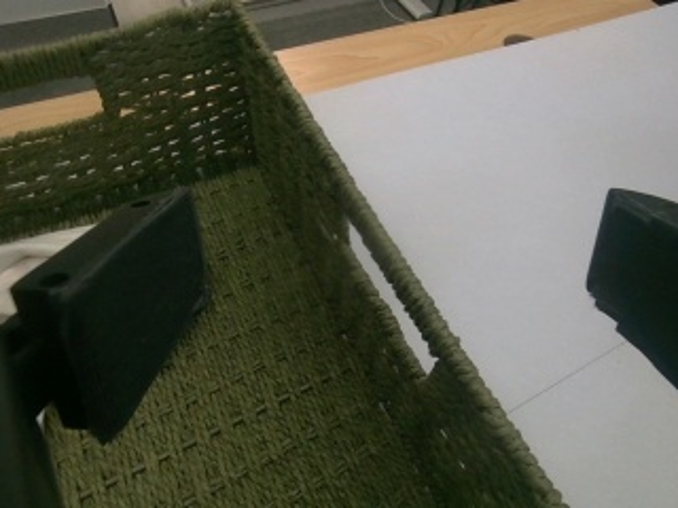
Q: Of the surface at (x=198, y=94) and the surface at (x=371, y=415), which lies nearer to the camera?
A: surface at (x=371, y=415)
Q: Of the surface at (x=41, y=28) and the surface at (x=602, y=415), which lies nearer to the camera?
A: surface at (x=602, y=415)
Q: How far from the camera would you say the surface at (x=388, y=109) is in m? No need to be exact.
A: 0.40
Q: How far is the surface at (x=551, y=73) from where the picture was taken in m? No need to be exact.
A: 0.45
